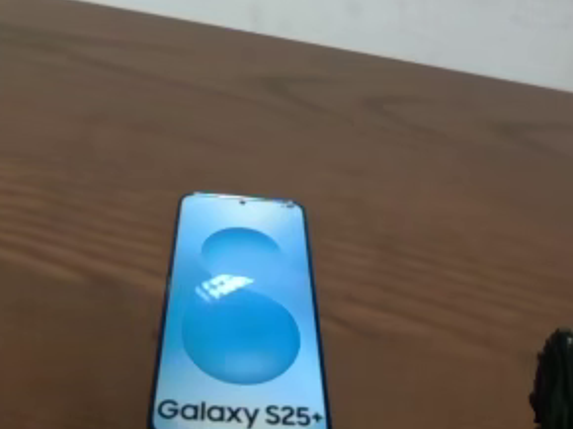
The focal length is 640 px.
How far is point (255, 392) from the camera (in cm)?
27.3
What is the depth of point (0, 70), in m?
0.488
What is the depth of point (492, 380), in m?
0.308
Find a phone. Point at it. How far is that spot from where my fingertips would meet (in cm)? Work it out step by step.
Where the fingertips would meet: at (255, 362), depth ~ 9.5 cm
Phone: at (242, 372), depth ~ 28.1 cm
Forward = object depth - fingertip depth = 28.1 - 9.5 = 18.6 cm
Right of the fingertips ~ -0.8 cm
Down from the fingertips ~ 7.0 cm
Straight-line distance = sqrt(forward**2 + right**2 + down**2) = sqrt(18.6**2 + (-0.8)**2 + 7.0**2) = 19.9 cm
